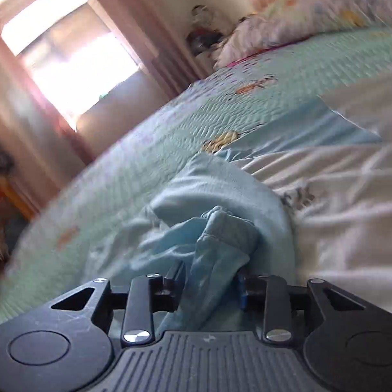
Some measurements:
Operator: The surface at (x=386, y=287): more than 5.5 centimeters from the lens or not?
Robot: Yes
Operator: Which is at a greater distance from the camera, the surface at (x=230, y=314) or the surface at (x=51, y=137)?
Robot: Farther: the surface at (x=51, y=137)
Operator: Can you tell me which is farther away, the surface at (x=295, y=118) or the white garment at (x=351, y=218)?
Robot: That would be the surface at (x=295, y=118).
